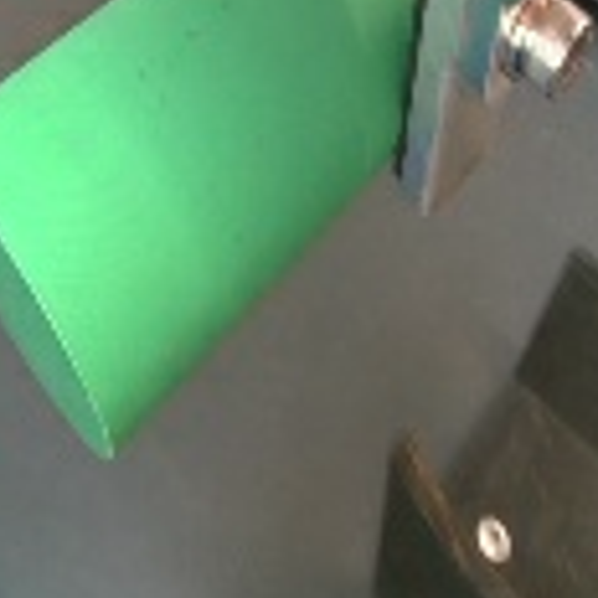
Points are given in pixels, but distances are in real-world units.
| the spot at pixel (234,43) → the spot at pixel (322,12) length | 16 mm |
| depth offset the spot at pixel (507,327) relative to the spot at pixel (322,12) | 178 mm |
| lens-to-spot at pixel (507,466) distance | 274 mm |
| deeper object, the spot at pixel (430,193) vs the spot at pixel (152,74) | the spot at pixel (430,193) |
| the spot at pixel (90,244) depth (from camera) | 107 mm |
| distance from the spot at pixel (430,193) to the spot at pixel (507,327) | 177 mm |
